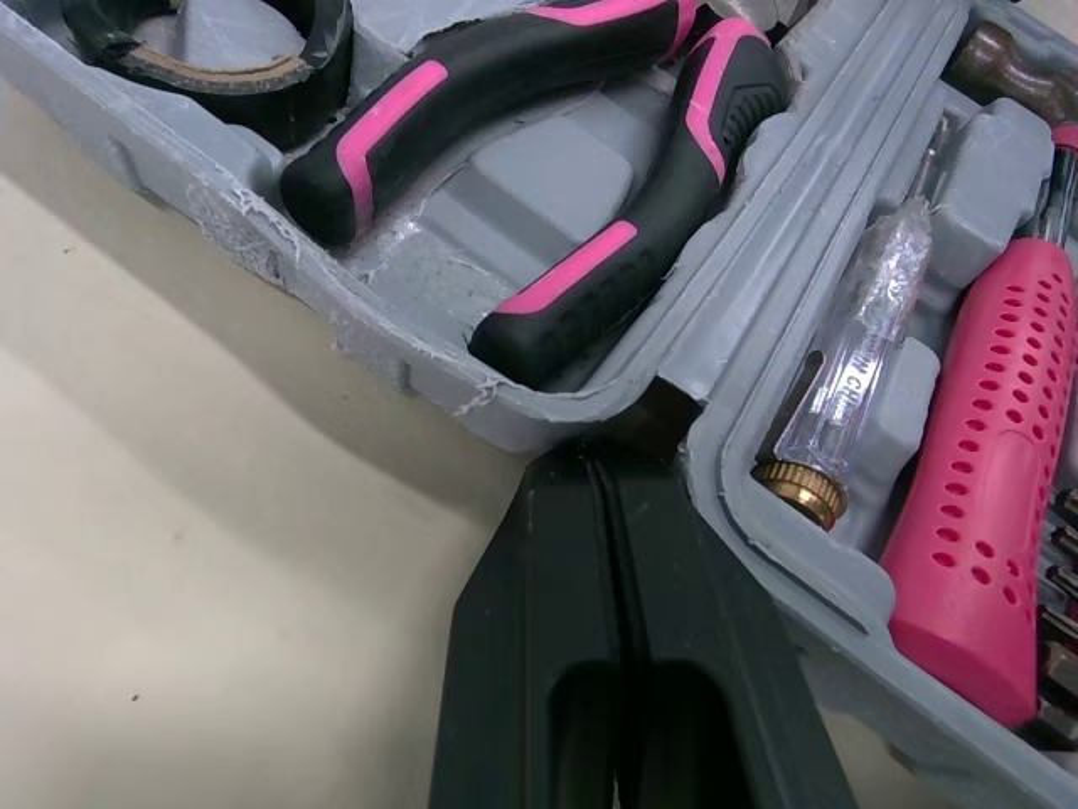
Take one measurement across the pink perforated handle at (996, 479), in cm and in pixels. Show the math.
Real span ≈ 2.1 cm
Edge pixels: (916, 471), (1050, 486)
Span in pixels = √((1050 − 916)² + (486 − 471)²) = 135 px
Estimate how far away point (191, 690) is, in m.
0.08
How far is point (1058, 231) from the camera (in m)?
0.14
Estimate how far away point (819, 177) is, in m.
0.12
